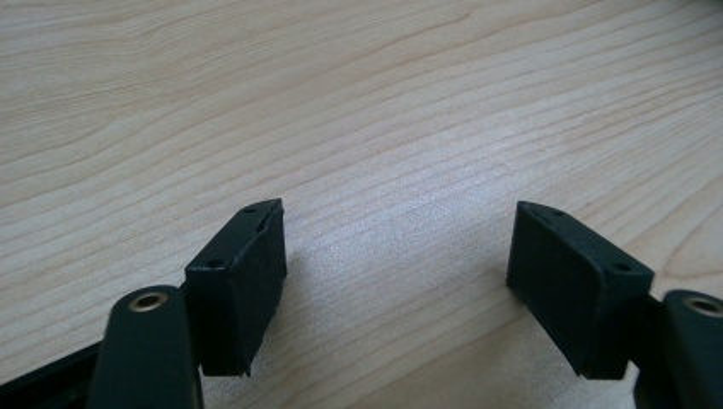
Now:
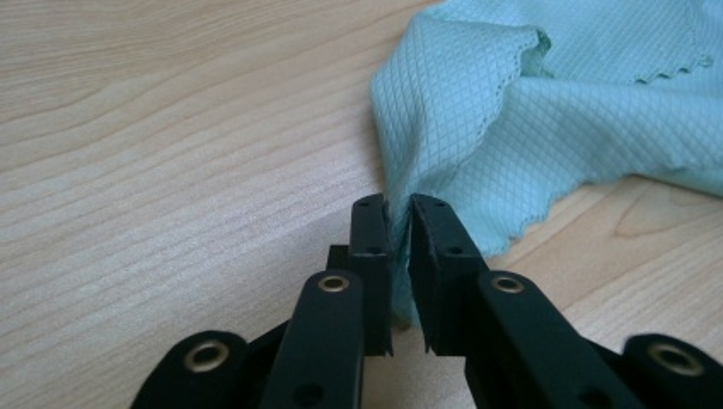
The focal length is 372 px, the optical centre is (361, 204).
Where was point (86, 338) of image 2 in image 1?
hidden
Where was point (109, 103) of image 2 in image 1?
[111, 138]
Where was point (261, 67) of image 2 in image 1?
[261, 98]
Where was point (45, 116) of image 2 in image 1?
[51, 153]
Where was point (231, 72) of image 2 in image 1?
[230, 104]
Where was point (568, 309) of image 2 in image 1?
hidden
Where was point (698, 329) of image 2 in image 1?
out of view
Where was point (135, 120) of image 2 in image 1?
[132, 154]
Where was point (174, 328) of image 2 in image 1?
hidden
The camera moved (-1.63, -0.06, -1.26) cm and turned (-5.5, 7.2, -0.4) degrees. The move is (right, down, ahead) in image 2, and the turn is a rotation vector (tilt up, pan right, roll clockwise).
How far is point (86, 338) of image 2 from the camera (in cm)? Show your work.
Same point in image 1: hidden, so can't triangulate
Depth by eye: about 9.8 cm
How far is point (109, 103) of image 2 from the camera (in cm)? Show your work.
Same point in image 1: (111, 138)
Lens distortion: small
Corrected for the turn = (111, 138) rotated by (5.5, -7.2, 0.4) degrees = (30, 89)
Shift in x = 30 - 109 = -79 px
Pixels from centre = 30 - 361 = -331 px
Depth = (focal length * move right - pixels from centre * move ahead) / shift = (372 * (-1.63) - (-331) * (-1.26)) / (-79) = (-606.36 - 417.06) / (-79) = -1023.42 / (-79) = 13.0 cm
